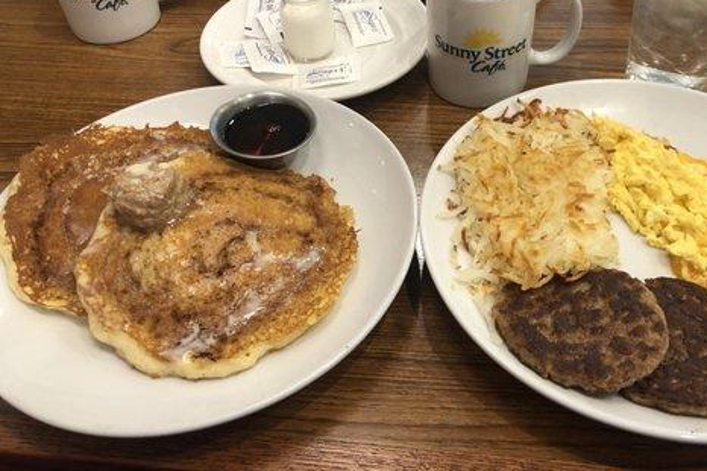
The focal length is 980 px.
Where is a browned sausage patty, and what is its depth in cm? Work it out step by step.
Location: (584, 330)
Edges: (495, 321), (666, 339)
Size in pixels = √((666 − 495)² + (339 − 321)²) = 172 px
Physical size ≈ 9.4 cm
Depth = focal length × physical size ÷ size in pixels = 980 × 9.4 ÷ 172 = 53.6 cm
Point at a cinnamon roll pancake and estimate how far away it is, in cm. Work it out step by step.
Location: (213, 265)
Edges: (79, 295), (352, 228)
Size in pixels = √((352 − 79)² + (295 − 228)²) = 281 px
Physical size ≈ 16.3 cm
Depth = focal length × physical size ÷ size in pixels = 980 × 16.3 ÷ 281 = 56.8 cm
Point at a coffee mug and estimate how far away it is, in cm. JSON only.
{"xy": [487, 26], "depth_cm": 66.2}
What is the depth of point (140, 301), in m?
0.55
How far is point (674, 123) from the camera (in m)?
0.66
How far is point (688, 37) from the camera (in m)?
0.70
